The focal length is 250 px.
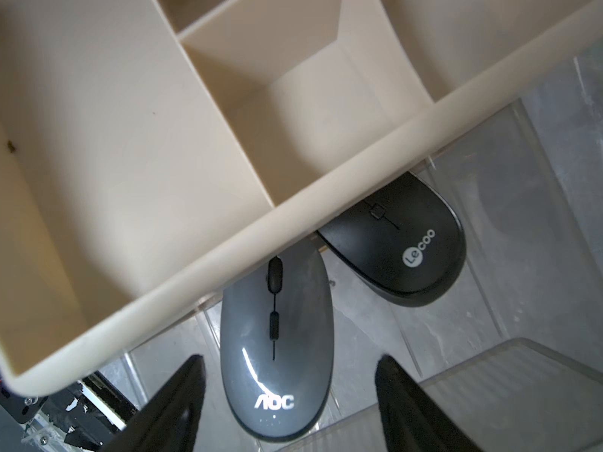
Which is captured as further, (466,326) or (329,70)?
(466,326)

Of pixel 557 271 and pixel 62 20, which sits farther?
pixel 557 271

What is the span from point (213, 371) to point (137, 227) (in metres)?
0.29

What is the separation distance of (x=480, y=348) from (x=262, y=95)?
0.36 m

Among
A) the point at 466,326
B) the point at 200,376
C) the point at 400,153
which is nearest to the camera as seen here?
the point at 400,153

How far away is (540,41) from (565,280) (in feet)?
1.19

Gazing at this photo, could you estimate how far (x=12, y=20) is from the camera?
0.10 m

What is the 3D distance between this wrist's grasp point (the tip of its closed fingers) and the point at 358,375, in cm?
25.5

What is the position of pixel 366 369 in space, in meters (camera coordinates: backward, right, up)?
(-0.310, 0.077, -0.161)

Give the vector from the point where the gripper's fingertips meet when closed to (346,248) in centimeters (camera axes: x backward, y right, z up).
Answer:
(-3.8, 2.7, 3.9)

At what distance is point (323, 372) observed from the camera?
0.443 ft

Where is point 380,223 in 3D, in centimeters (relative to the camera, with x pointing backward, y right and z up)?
(-13.1, 4.0, 0.1)

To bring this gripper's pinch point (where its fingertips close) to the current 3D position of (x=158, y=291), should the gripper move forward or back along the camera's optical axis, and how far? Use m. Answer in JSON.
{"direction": "back", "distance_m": 0.026}

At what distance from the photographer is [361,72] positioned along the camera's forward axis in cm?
9.1

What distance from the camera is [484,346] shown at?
30.9 cm

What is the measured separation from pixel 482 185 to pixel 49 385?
39.9cm

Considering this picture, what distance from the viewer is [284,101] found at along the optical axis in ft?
0.30

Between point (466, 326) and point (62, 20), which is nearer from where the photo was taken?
point (62, 20)

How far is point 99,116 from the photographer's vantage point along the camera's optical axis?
0.09 metres

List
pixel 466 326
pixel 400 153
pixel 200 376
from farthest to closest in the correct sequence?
pixel 466 326, pixel 200 376, pixel 400 153

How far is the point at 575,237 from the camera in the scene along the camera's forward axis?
31.6cm

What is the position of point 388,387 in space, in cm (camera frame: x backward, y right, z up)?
(-8.7, 2.9, -5.1)

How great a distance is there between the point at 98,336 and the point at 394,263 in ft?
0.40

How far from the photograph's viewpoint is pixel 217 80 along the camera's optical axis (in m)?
0.08

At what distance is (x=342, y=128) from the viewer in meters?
0.09

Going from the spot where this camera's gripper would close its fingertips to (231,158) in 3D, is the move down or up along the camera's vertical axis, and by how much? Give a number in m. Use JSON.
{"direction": "up", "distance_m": 0.073}

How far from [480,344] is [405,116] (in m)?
0.33
